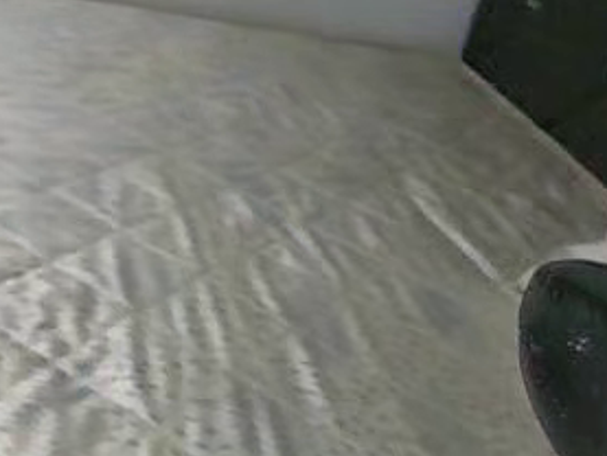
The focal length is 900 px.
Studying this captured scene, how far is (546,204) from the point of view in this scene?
1185mm

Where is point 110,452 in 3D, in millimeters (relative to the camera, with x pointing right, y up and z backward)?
(-129, -150, -585)

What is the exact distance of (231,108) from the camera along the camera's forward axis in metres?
1.168

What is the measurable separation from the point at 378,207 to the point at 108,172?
312 mm

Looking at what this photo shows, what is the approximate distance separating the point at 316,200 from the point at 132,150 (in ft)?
0.698

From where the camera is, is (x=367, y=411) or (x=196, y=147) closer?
(x=367, y=411)

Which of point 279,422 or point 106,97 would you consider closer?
point 279,422

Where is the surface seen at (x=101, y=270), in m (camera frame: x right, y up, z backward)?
(-0.177, -0.037, -0.766)

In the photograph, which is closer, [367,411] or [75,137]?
[367,411]

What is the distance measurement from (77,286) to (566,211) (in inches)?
27.05

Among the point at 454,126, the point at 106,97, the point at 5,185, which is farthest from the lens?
the point at 454,126

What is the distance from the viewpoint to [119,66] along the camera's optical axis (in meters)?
1.193

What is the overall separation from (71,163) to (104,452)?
0.414 metres

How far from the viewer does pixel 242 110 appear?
46.07 inches

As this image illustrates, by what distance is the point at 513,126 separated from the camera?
141.5 cm

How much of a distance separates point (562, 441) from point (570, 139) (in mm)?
1312

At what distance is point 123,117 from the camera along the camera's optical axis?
1.052 metres

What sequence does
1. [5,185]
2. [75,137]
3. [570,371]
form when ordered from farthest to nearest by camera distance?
[75,137]
[5,185]
[570,371]

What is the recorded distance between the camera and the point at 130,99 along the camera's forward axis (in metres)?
1.105

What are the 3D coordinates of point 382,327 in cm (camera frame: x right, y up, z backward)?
(6.8, -9.0, -81.9)

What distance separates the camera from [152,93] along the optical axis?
1.140 meters

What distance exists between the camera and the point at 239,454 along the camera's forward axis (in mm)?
621

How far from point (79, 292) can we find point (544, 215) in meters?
0.640
